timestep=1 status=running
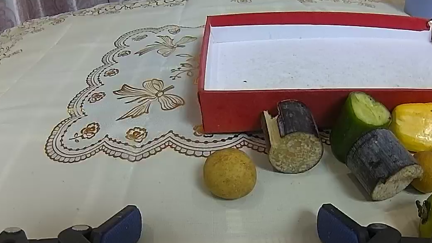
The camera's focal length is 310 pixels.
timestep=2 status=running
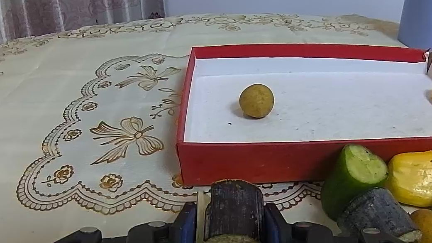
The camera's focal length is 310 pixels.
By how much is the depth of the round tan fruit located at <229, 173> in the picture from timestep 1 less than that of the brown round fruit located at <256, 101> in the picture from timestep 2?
90mm

